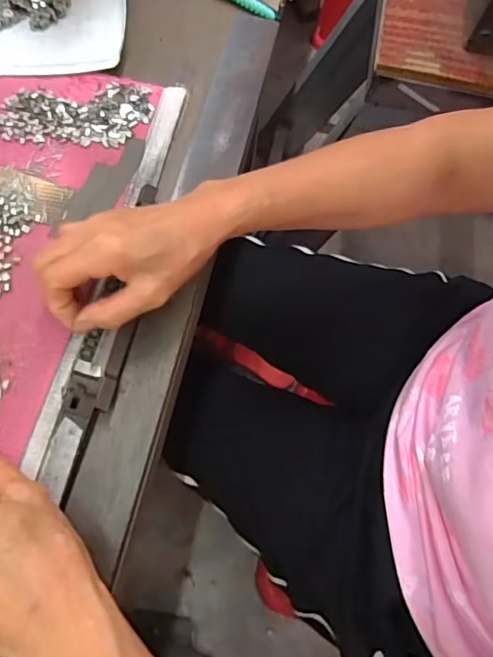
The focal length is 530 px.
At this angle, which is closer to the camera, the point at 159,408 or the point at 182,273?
the point at 182,273

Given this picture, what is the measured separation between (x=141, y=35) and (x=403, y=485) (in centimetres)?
47.2

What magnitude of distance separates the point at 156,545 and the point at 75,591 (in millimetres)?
753

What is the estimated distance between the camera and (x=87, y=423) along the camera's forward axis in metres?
0.37

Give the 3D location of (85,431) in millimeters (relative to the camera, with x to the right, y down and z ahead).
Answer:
(-108, 62, 368)

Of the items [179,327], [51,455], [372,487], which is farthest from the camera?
[372,487]

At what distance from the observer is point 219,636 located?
3.202 ft

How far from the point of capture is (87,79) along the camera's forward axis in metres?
0.45

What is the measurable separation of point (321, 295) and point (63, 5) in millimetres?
420

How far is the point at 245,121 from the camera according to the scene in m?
0.46

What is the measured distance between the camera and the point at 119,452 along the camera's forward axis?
38.7 cm

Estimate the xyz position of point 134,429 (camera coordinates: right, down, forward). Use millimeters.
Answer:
(-80, 64, 390)

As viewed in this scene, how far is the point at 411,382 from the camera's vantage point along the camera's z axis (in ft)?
1.63

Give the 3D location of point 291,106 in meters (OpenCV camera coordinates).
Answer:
(0.095, -0.478, 1.050)

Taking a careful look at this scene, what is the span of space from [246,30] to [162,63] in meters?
0.10

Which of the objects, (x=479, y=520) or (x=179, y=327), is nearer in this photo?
(x=479, y=520)

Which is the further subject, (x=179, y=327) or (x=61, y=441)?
(x=179, y=327)

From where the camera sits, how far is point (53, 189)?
419 millimetres

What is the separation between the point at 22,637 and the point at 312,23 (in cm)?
154.4

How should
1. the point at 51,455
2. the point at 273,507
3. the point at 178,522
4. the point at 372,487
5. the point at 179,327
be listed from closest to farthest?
1. the point at 51,455
2. the point at 179,327
3. the point at 372,487
4. the point at 273,507
5. the point at 178,522

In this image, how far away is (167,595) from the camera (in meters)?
1.00

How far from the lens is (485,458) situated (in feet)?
1.10

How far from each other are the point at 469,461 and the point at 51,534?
0.24 metres
